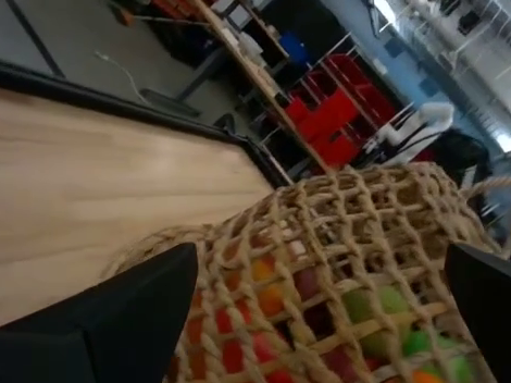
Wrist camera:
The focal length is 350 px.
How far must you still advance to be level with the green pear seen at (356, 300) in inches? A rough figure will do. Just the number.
3
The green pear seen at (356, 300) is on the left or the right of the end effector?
right
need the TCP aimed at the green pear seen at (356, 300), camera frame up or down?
down
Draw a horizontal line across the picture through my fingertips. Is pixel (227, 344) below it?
yes
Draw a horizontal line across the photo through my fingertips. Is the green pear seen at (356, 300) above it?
no
